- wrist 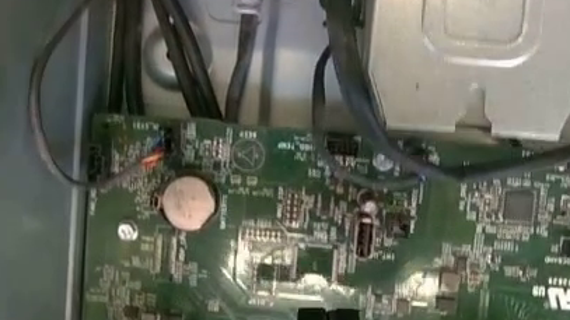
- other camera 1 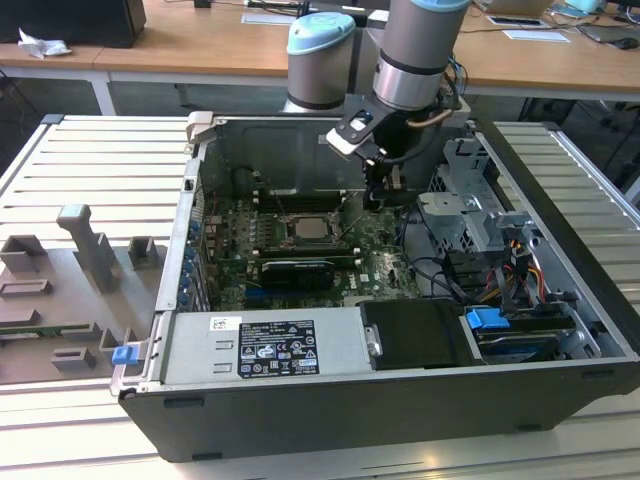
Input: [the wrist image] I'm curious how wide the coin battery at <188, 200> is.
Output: 0.020 meters
